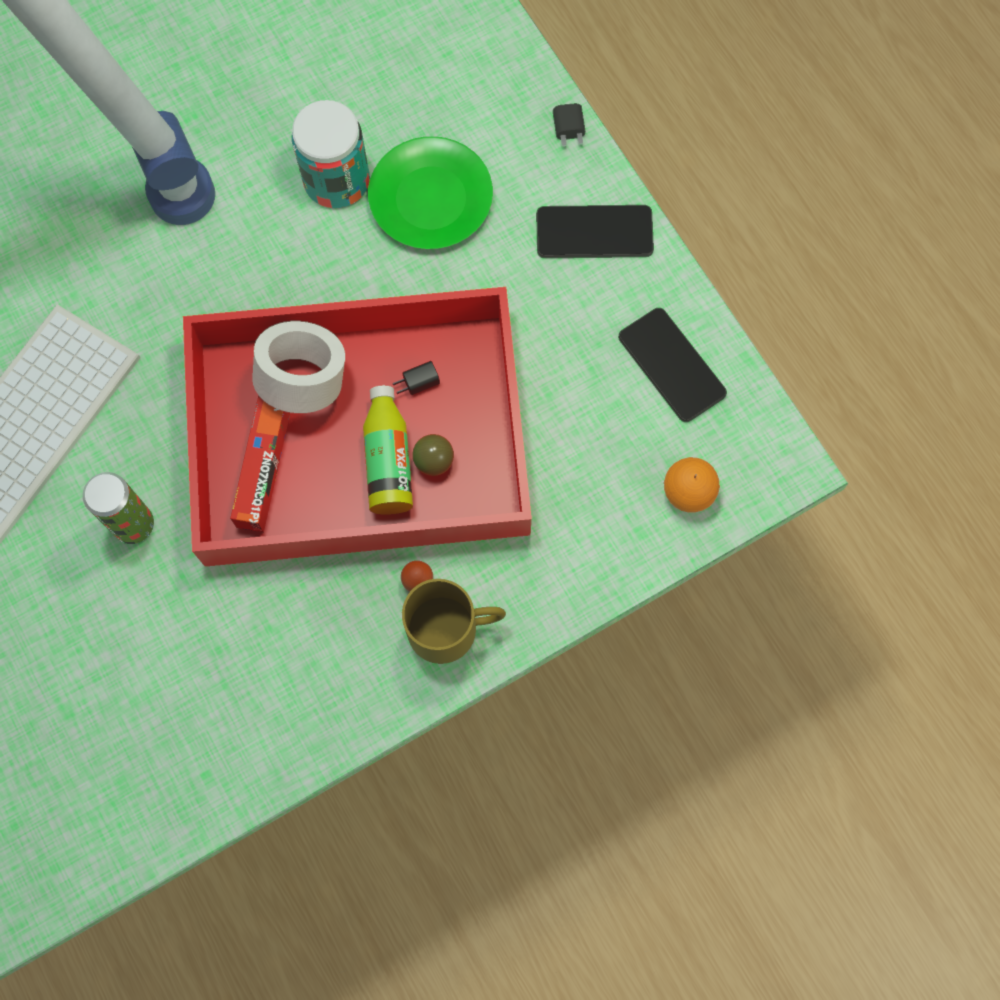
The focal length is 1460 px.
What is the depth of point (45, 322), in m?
1.854
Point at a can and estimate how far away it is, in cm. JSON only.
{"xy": [118, 507], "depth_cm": 166.1}
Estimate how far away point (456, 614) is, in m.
1.755
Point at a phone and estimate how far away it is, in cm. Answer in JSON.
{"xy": [672, 364], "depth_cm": 184.1}
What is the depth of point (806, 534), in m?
2.472
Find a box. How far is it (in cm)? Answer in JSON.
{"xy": [259, 467], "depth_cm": 176.4}
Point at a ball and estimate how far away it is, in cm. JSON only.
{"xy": [433, 454], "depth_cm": 176.1}
